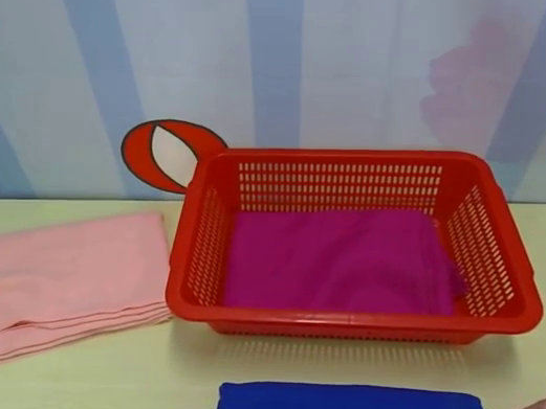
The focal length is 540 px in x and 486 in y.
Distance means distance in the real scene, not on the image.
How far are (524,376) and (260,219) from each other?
341mm

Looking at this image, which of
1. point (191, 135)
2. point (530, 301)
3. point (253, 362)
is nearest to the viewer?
point (530, 301)

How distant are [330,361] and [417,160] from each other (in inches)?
11.16

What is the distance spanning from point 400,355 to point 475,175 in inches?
9.54

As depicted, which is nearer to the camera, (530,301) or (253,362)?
(530,301)

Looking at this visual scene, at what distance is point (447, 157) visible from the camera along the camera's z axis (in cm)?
65.5

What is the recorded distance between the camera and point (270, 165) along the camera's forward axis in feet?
2.292

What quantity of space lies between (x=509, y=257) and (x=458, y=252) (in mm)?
104

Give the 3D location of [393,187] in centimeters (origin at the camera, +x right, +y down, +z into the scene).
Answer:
(15.6, -2.6, 71.3)

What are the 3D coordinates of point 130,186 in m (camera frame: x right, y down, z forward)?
(-0.198, -0.028, 0.745)

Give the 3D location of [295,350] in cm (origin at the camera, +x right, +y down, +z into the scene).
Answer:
(2.3, 17.2, 58.6)

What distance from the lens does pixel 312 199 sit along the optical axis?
0.701 meters

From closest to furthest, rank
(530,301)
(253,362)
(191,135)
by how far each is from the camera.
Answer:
(530,301) < (253,362) < (191,135)

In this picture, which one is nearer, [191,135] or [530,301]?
[530,301]

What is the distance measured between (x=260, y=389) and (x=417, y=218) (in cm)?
29.8

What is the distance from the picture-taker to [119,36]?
56.1cm

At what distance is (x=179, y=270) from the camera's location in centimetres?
53.4

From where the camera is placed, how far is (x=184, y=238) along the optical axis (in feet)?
1.840

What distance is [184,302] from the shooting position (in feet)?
1.665

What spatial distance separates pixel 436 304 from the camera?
0.588 m

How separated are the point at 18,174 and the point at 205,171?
27.5 centimetres

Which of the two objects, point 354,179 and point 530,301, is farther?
point 354,179

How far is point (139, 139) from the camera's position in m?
0.671
